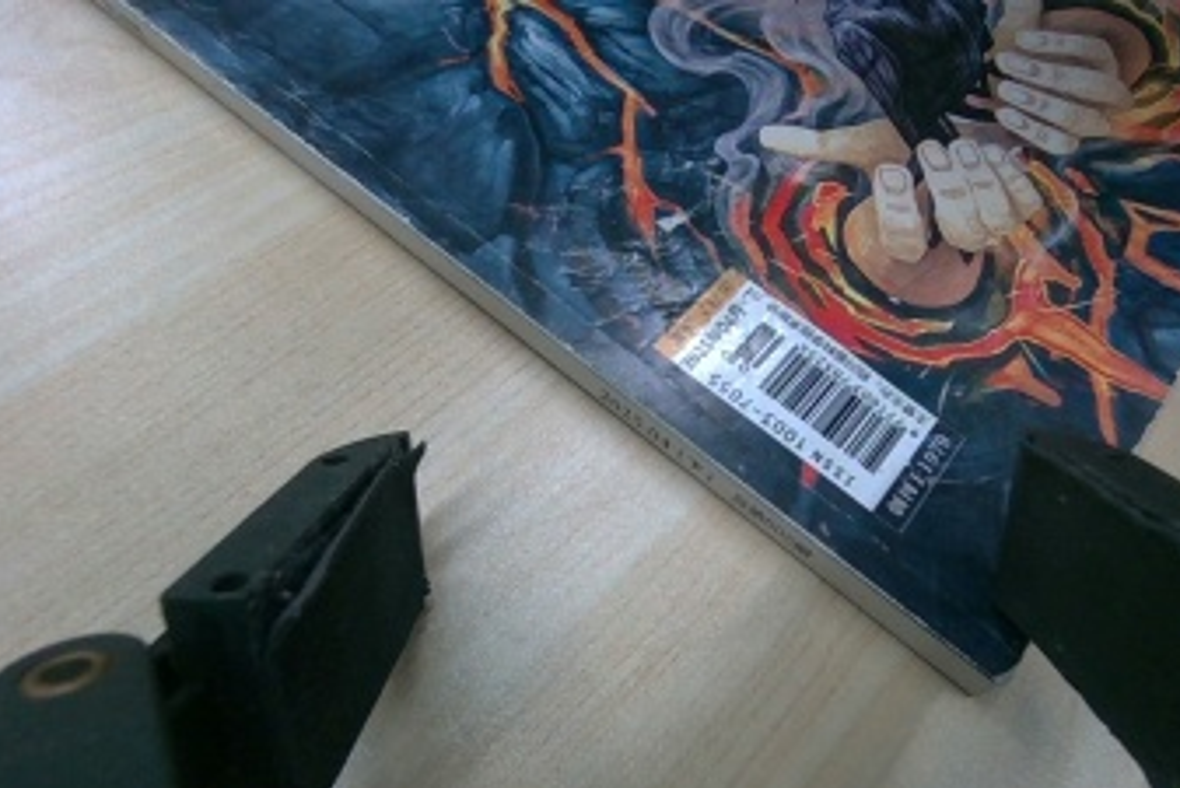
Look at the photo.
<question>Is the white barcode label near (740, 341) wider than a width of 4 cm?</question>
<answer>nope</answer>
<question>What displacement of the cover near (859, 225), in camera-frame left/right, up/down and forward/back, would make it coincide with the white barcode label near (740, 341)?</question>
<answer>left by 1.9 cm, down by 1.9 cm, back by 0.4 cm</answer>
